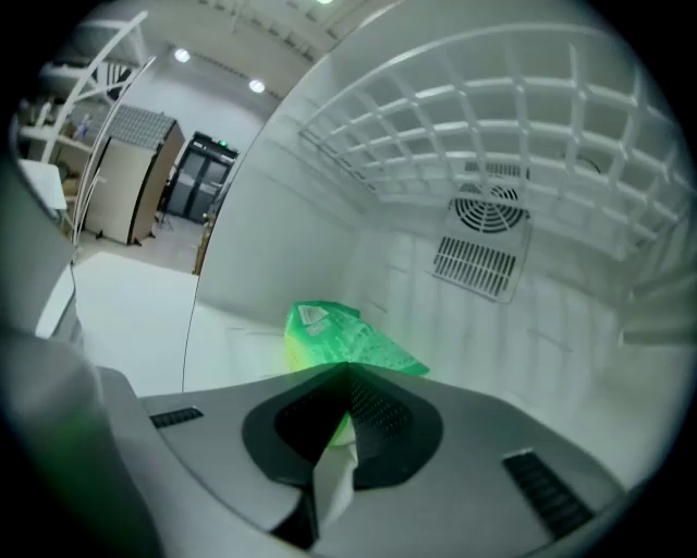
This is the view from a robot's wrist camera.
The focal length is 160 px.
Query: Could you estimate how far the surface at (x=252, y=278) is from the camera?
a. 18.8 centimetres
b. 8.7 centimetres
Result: a
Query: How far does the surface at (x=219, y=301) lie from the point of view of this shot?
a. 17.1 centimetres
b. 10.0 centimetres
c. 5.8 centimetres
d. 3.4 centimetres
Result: a
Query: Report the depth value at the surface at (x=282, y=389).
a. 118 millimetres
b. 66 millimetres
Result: b
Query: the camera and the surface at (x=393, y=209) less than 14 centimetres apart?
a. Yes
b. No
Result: b
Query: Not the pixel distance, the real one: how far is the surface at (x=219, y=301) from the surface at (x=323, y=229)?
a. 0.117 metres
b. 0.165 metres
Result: b
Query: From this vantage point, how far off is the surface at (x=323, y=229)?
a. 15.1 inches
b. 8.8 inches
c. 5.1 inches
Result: b
